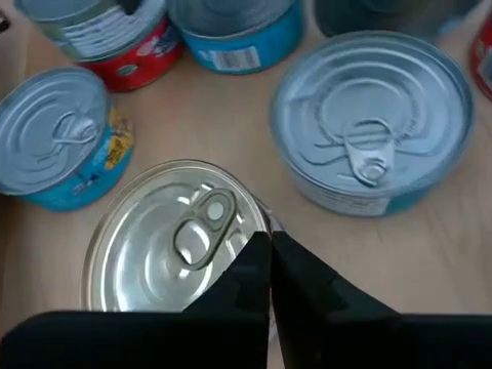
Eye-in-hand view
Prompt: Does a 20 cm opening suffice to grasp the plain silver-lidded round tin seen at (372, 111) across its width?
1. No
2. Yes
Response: 2

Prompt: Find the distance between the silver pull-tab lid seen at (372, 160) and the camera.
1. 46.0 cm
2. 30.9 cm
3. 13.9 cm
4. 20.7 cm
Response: 3

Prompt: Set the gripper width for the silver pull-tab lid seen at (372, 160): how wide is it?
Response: 1.9 cm

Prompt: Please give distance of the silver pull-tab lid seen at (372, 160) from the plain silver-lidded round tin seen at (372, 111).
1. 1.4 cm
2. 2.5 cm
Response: 2

